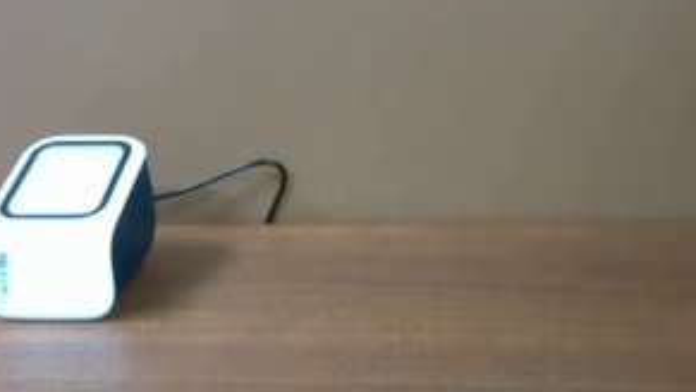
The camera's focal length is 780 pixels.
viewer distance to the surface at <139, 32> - 62 cm
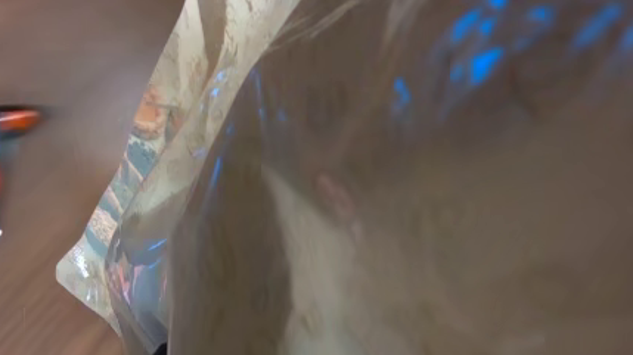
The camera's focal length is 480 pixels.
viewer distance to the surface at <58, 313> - 35 cm
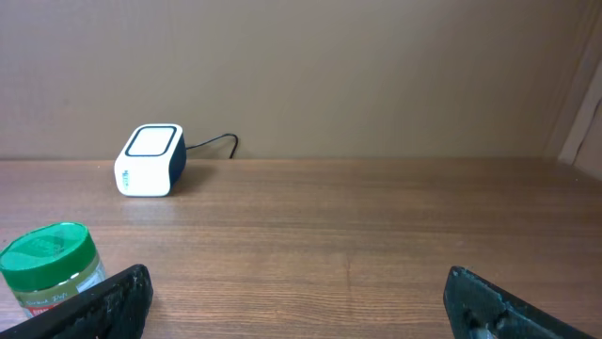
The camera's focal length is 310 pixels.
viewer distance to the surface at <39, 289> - 25 cm
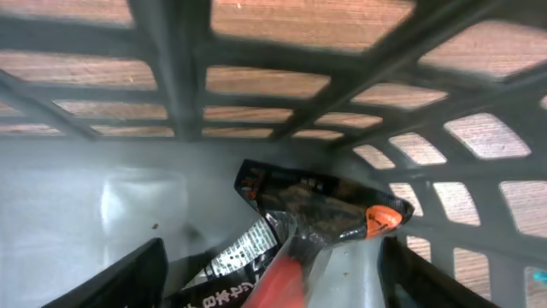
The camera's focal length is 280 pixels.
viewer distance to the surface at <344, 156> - 13 cm
